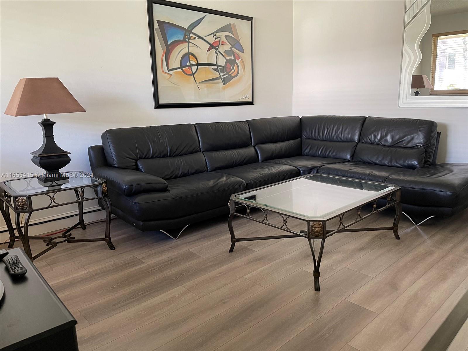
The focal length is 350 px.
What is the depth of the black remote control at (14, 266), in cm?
118.4
